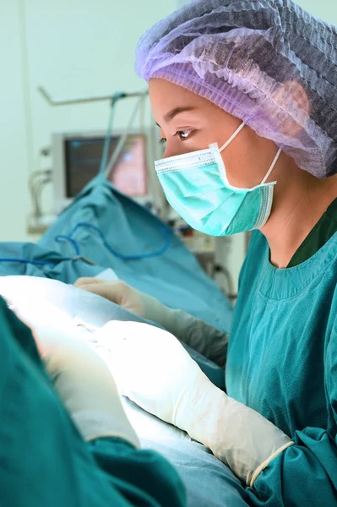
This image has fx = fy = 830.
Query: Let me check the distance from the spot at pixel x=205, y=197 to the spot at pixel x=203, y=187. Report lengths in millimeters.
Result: 15mm
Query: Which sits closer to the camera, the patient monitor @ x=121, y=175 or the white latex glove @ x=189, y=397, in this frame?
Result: The white latex glove
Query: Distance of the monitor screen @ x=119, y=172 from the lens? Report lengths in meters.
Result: 2.408m
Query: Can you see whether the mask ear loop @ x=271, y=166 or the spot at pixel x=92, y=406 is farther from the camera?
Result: The mask ear loop @ x=271, y=166
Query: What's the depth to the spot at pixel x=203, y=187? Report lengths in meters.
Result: 1.128m
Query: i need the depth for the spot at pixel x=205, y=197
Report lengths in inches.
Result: 44.6in
